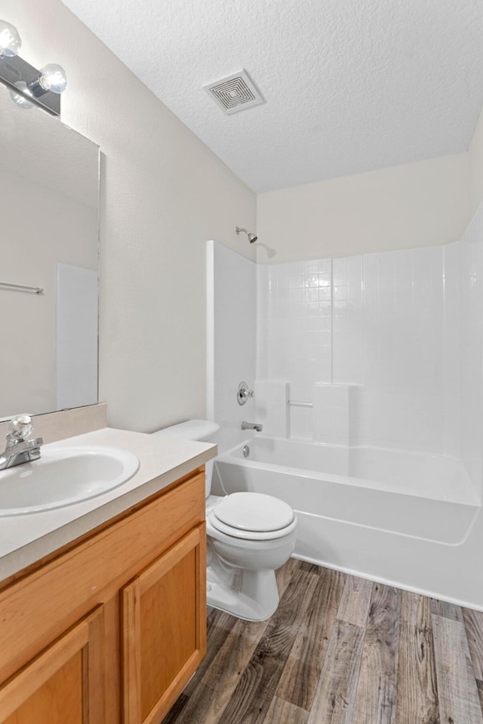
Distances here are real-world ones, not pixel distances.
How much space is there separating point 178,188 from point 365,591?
7.60 ft

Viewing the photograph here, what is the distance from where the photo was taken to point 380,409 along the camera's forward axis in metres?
2.57

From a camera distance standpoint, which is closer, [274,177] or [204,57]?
[204,57]

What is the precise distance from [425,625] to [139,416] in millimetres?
1564

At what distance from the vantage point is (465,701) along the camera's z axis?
1.15 m

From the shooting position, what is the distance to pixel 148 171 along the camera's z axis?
5.90ft

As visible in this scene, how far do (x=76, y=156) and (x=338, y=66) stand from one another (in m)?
1.22

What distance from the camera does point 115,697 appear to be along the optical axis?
82cm

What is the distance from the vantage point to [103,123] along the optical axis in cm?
155

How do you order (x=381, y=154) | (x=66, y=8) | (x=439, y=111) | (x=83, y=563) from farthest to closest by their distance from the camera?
(x=381, y=154) > (x=439, y=111) > (x=66, y=8) > (x=83, y=563)

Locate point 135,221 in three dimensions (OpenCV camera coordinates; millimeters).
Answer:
(-499, -663, 1719)

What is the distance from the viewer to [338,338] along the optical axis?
2.70m

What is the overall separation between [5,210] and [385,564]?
2.19 meters

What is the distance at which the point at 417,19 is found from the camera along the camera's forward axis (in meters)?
1.41

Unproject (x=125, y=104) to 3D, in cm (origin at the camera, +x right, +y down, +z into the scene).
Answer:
(-52, -116, 166)

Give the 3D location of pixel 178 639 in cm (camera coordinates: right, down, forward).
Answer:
(-19, 82, 104)

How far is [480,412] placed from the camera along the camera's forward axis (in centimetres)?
174

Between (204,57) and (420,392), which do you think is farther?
(420,392)

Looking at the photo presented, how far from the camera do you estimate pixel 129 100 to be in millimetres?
1688

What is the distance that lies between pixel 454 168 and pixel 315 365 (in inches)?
62.2

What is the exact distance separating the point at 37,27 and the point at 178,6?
1.68ft

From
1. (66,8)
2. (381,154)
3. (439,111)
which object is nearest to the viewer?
(66,8)

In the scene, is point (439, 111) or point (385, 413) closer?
point (439, 111)
